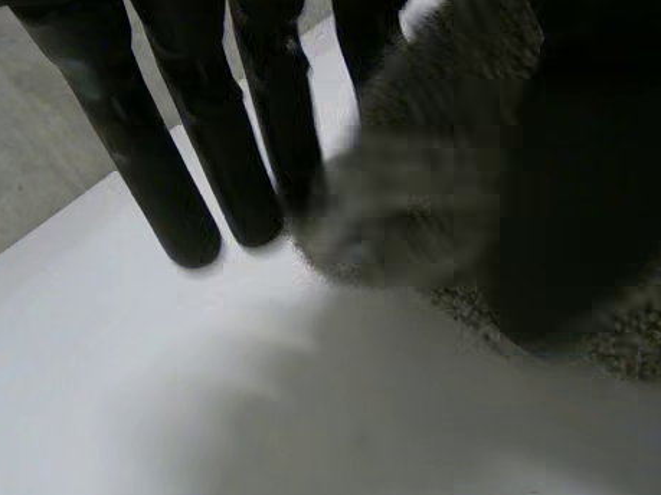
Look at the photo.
Input: Estimate depth: the spot at pixel (25, 199). Use cm.
Output: It's 56.5 cm away.
Input: Find the difference in distance from the camera, the spot at pixel (68, 323) versus the spot at pixel (13, 420). Use cm.
Output: Depth difference is 6.5 cm.
Input: The spot at pixel (48, 428) or the spot at pixel (7, 259): which one is farther away from the camera?
Output: The spot at pixel (7, 259) is more distant.
Input: Looking at this photo, is the spot at pixel (59, 269) farther from the camera than the spot at pixel (66, 140)? Write 1 for yes and 0 for no.
Output: 0
Input: Next, the distance between the spot at pixel (68, 323) and the spot at pixel (48, 428). Use cm.
Output: The distance is about 9.6 cm.
